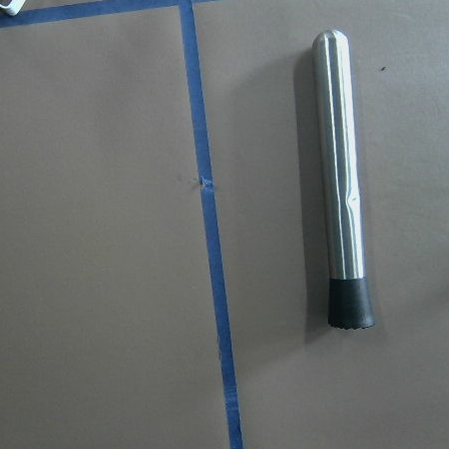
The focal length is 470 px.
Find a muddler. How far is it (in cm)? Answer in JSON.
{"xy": [343, 174], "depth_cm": 32.6}
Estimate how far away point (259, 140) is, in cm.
34.1
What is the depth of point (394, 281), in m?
0.350
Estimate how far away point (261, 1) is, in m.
0.333
